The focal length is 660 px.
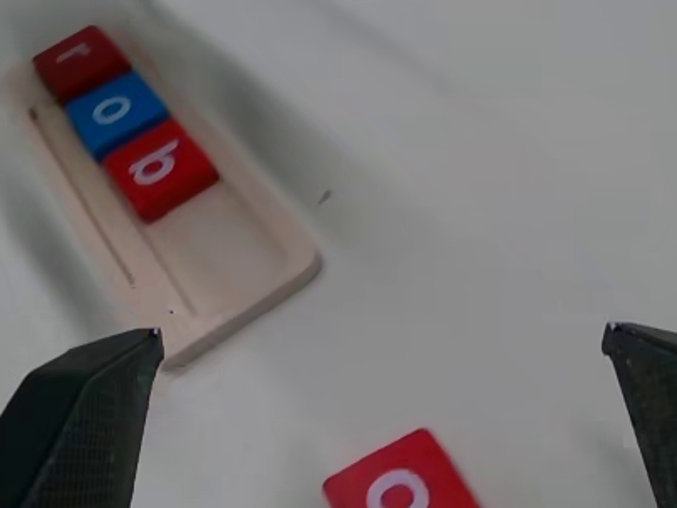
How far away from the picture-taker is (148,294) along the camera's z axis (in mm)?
203

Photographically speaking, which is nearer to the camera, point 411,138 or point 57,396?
point 57,396

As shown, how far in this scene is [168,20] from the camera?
272 millimetres

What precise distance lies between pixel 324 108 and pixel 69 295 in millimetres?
108

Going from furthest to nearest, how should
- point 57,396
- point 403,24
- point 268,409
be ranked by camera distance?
point 403,24 → point 268,409 → point 57,396

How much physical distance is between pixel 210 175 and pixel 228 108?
0.113ft

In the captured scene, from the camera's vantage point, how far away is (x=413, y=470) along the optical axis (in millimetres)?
155

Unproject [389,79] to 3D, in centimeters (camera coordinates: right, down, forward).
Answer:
(1.8, -6.3, 24.4)

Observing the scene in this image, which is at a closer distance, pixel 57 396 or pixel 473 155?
pixel 57 396

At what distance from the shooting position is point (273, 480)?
16.5 centimetres

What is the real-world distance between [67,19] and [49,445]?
10.43 inches

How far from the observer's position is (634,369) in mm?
99

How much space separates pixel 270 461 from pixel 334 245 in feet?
0.23

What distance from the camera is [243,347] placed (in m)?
0.19

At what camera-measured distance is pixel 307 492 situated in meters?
0.16

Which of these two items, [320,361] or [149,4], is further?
[149,4]

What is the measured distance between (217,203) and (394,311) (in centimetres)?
7.1

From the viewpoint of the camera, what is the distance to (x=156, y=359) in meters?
0.10

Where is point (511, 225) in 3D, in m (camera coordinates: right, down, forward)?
(0.053, -0.008, 0.203)

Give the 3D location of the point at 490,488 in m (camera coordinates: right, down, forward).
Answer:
(0.036, 0.056, 0.156)

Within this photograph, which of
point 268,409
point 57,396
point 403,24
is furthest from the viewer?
point 403,24

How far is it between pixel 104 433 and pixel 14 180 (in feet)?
0.63

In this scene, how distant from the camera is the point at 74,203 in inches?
8.86
